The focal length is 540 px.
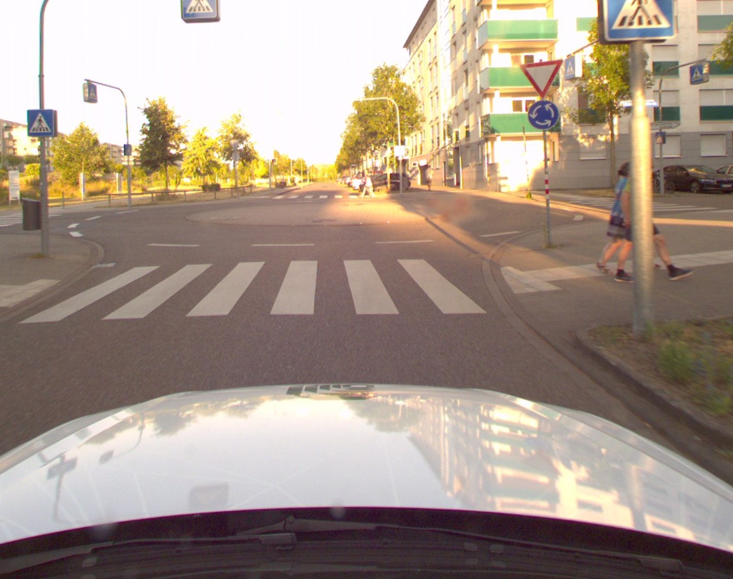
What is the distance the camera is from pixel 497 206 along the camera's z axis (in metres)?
23.1

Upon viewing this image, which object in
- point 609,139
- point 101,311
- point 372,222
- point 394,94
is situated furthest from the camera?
point 394,94

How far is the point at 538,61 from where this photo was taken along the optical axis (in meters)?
10.1

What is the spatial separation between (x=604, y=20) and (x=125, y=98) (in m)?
26.4

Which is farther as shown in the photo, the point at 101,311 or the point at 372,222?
the point at 372,222

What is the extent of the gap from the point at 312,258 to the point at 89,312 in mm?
4775

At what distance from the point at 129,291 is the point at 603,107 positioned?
25978 millimetres

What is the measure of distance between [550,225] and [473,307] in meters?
10.5

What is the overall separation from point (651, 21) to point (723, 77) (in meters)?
36.9

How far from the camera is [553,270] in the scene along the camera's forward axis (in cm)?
883

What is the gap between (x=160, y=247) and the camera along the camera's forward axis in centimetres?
1287

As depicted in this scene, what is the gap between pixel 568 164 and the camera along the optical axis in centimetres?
3341

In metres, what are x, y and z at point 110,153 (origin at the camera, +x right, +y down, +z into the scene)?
(-24.02, -12.30, 47.02)

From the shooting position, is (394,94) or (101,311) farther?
(394,94)

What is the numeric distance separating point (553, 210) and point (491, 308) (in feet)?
50.5

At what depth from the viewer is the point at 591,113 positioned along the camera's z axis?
108 feet

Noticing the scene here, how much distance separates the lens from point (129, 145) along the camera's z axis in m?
26.0

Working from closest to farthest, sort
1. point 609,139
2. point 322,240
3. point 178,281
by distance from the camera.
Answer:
point 178,281
point 322,240
point 609,139

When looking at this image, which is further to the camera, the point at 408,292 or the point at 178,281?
the point at 178,281

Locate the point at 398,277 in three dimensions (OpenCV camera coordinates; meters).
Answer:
(0.47, -0.22, 8.67)

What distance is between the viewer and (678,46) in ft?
108

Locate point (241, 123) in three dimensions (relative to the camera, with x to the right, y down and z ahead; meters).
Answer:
(-10.18, -13.03, 41.07)

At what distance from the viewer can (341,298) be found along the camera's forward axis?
7231mm
